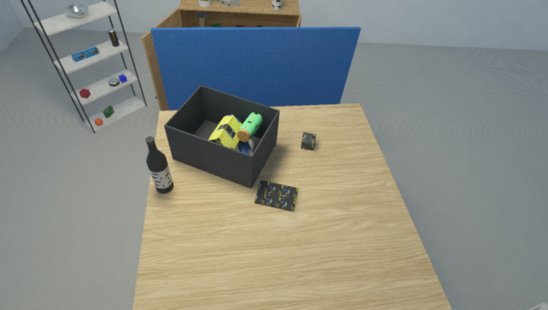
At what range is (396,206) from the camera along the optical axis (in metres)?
1.442

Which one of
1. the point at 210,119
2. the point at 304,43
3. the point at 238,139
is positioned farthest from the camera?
the point at 304,43

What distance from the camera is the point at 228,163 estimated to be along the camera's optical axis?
137.4 centimetres

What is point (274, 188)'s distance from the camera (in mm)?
1446

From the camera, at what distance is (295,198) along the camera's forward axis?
1.418m

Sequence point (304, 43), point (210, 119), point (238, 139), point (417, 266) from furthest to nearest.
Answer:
point (304, 43) → point (210, 119) → point (238, 139) → point (417, 266)

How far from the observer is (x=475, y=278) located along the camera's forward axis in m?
2.193

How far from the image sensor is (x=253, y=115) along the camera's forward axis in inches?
58.26

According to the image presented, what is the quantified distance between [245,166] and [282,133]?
40.7 cm

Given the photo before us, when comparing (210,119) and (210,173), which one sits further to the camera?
(210,119)

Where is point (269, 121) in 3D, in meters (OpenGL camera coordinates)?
(-0.023, 0.158, -1.534)

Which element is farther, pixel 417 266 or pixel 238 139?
pixel 238 139

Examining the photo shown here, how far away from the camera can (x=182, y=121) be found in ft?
4.876

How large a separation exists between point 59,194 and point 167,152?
1379 mm

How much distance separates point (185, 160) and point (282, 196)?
47.1 cm

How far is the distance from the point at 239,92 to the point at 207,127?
0.478 metres

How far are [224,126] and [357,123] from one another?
750mm

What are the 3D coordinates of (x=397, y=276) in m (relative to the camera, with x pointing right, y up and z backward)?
(0.465, -0.458, -1.238)

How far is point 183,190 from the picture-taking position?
1.423 meters

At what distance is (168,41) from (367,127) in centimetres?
114.8

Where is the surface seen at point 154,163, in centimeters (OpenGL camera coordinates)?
(-45.4, -3.1, -125.6)

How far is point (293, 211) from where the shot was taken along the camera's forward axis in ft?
4.546
